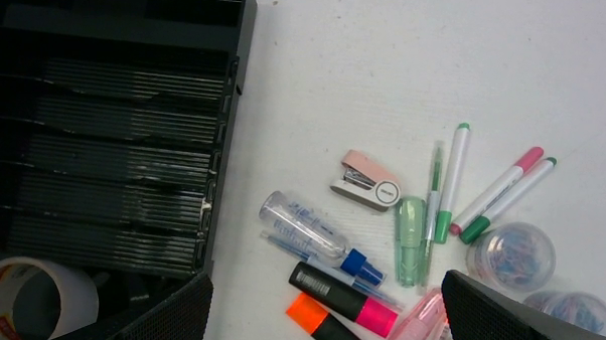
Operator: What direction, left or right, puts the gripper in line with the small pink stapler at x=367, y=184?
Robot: Right.
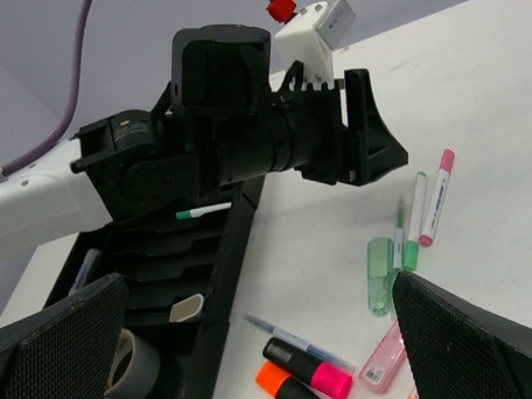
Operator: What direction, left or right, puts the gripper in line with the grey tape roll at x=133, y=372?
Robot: Left.
